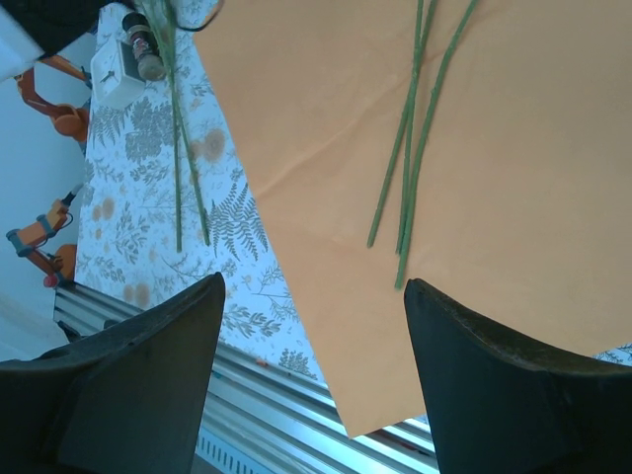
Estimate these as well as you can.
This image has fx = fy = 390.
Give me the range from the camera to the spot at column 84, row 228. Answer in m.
0.725

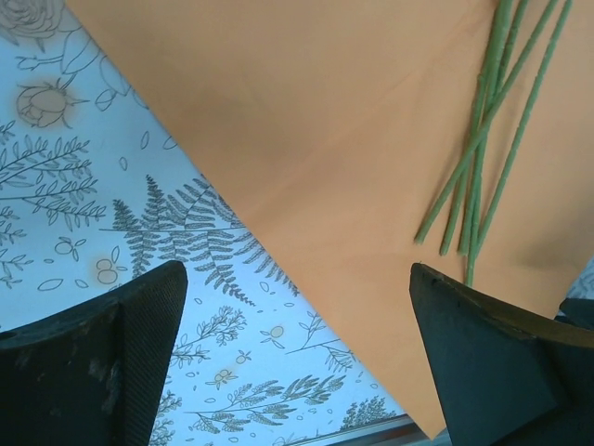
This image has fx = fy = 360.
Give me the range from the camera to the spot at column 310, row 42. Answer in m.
0.202

